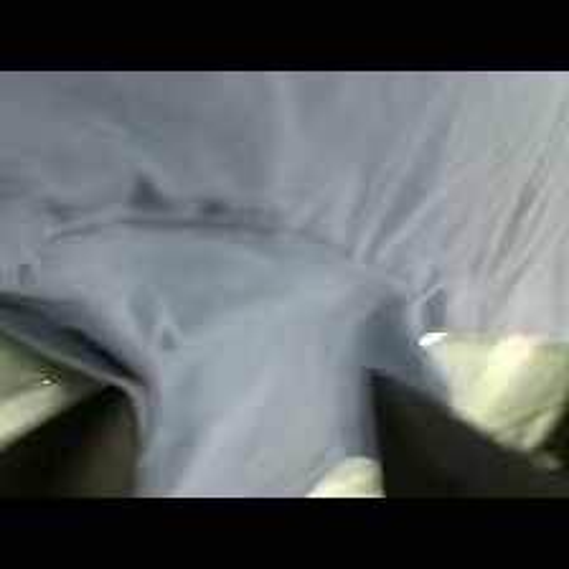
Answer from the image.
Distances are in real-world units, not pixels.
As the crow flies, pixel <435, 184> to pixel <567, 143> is 12 cm.
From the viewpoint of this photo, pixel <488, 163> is 27 cm away.
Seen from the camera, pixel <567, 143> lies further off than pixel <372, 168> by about 10 cm.
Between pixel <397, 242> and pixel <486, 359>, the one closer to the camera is pixel <397, 242>.
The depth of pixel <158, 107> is 15 cm.
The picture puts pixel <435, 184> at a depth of 25 cm.
